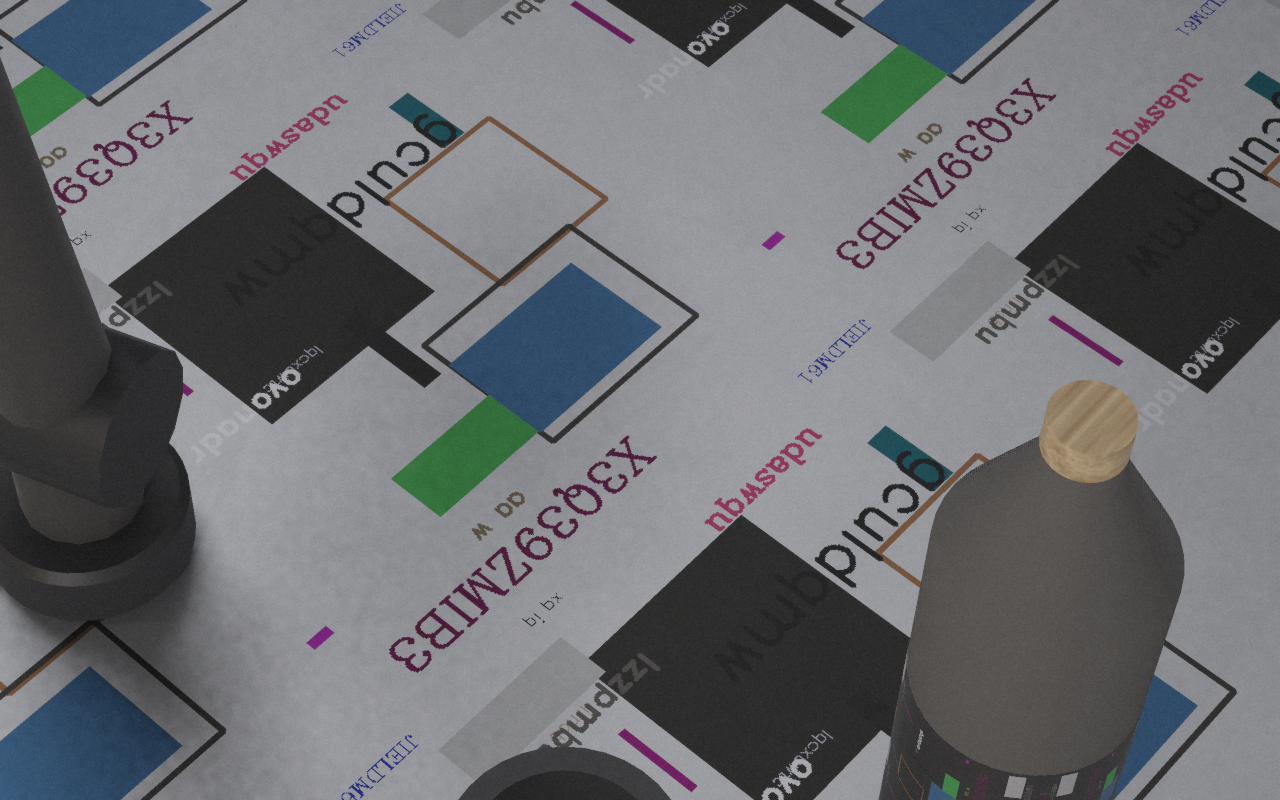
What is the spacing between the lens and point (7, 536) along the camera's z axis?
1.21 m

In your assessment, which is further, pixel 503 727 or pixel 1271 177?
pixel 1271 177

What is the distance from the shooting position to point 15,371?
1095mm

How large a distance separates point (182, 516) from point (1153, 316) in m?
0.47

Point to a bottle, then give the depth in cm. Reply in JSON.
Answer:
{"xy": [1038, 616], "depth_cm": 94.7}

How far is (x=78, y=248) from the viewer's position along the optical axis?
135.0 centimetres

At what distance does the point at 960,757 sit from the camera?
1.02m

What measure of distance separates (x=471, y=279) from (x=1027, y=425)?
27.0 centimetres

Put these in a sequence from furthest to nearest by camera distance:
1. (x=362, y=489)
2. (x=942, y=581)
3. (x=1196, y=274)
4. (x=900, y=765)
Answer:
1. (x=1196, y=274)
2. (x=362, y=489)
3. (x=900, y=765)
4. (x=942, y=581)

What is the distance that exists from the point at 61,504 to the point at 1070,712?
445 millimetres

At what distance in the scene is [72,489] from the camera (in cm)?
115.3

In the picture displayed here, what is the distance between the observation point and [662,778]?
1.19 m

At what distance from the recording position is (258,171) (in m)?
1.38

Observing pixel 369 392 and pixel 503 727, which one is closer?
pixel 503 727

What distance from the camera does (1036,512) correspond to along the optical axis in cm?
93.5

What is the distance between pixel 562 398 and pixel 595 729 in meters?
0.18

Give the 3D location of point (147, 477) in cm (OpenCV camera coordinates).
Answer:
(-20.6, 3.2, 118.5)

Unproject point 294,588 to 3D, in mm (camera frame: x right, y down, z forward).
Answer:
(-151, 82, 1238)
